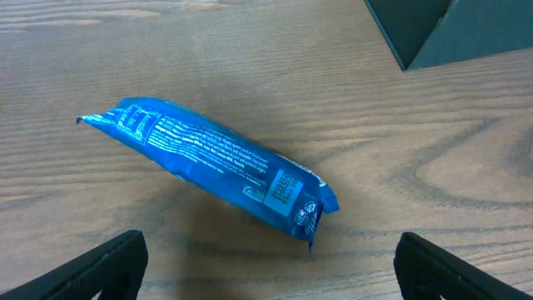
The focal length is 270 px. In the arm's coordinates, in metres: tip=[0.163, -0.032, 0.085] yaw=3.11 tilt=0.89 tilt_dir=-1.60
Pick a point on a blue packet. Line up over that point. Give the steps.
Blue packet: pixel (261, 182)
Going straight down, the gripper lands at: (266, 261)
Offset right in the image ≈ -0.003 m
Offset up in the image ≈ 0.044 m
Image right, in the arm's axes = (cos(yaw), sin(yaw)) = (cos(3.11), sin(3.11)) = (-1.000, 0.032)
Image up, in the arm's axes = (-sin(yaw), cos(yaw)) = (-0.032, -1.000)
Move = offset right × image right + offset up × image up = -0.003 × (-1.000, 0.032) + 0.044 × (-0.032, -1.000) = (0.002, -0.044) m
Goal = tip + move = (0.163, -0.032) + (0.002, -0.044) = (0.165, -0.076) m
Distance to move = √(0.002² + (-0.044)²) = 0.044 m
Lined up before the move (within 0.02 m)? 0.044 ≥ 0.02, so no
